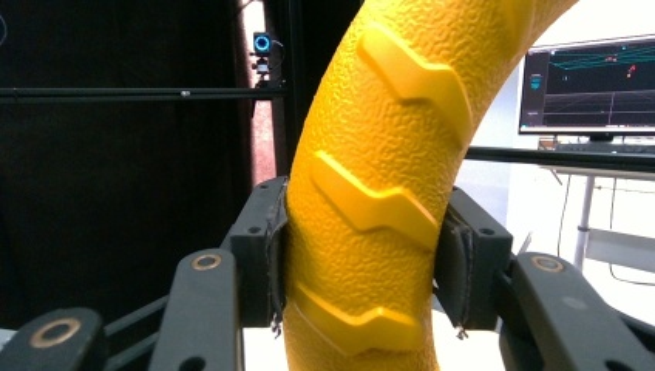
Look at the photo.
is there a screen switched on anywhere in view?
Yes, there's a lit screen at the right side of the photo.
Of the spot at (152, 57) and the spot at (393, 218), which has the smaller depth?
the spot at (393, 218)
From the camera's point of view, is the monitor near (590, 85) more than 50 cm away? (Y/N)
Y
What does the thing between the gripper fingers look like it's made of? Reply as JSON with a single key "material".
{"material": "plastic or rubber"}
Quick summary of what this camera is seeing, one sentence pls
A dark gripper is holding a curved, textured yellow object with raised chevron shapes, with a black curtain behind it on the left and a lit monitor on the right.
What's the z-distance of the spot at (578, 64) from the camera?
126.7 cm
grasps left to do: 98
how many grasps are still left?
There are 98 grasps left to do.
